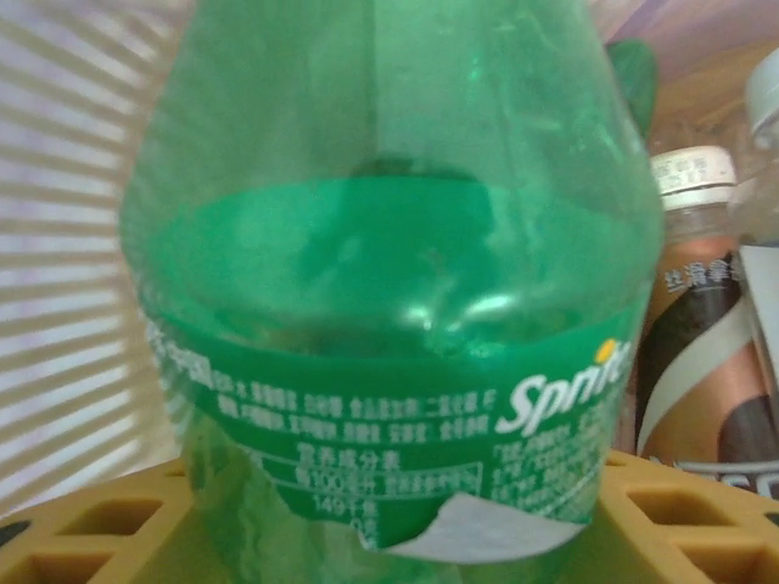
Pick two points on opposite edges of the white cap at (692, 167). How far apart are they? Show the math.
True size ≈ 1.8 cm
Edge pixels: (690, 147), (698, 204)
Apparent size = √((698 − 690)² + (204 − 147)²) = 58 px
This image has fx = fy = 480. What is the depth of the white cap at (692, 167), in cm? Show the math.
Depth = focal length × true size / apparent size = 480 × 1.8 / 58 = 14.9 cm
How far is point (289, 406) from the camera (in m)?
0.047
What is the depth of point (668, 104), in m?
0.167
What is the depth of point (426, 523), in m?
0.050
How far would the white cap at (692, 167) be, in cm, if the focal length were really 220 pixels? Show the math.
Depth = focal length × true size / apparent size = 220 × 1.8 / 58 = 6.8 cm
